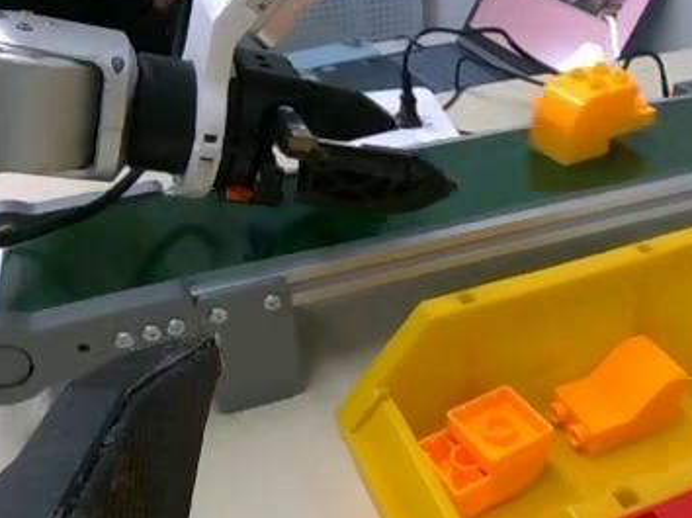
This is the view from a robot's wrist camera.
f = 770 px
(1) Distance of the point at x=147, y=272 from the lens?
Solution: Around 35.5 cm.
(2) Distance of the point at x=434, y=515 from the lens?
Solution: Around 27.3 cm.
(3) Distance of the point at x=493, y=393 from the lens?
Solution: Around 32.4 cm.
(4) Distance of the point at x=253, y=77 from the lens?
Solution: Around 33.8 cm.
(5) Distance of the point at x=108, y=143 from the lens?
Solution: Around 33.1 cm.
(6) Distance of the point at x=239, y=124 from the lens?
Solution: Around 34.4 cm.
